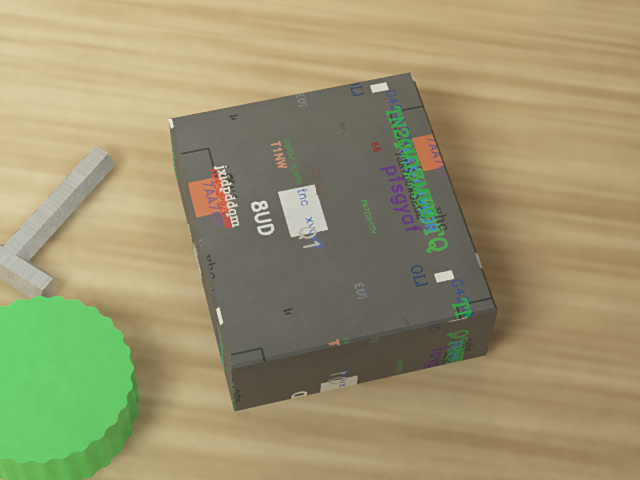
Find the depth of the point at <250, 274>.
approx. 41.2 cm
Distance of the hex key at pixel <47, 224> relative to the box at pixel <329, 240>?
approx. 8.8 cm
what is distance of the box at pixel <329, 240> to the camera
approx. 41.9 cm
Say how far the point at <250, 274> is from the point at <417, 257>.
approx. 4.7 cm
